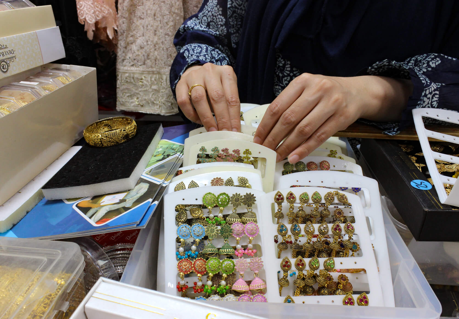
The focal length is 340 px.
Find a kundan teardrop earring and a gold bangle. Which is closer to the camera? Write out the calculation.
Kundan teardrop earring: at (279, 206), depth: about 32.5 cm
Gold bangle: at (110, 131), depth: about 41.9 cm
Compare the depths: 32.5 < 41.9
Answer: kundan teardrop earring
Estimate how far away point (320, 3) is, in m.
0.44
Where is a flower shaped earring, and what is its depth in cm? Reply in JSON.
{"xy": [212, 271], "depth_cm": 30.3}
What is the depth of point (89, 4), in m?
0.52
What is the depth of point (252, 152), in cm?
37.4
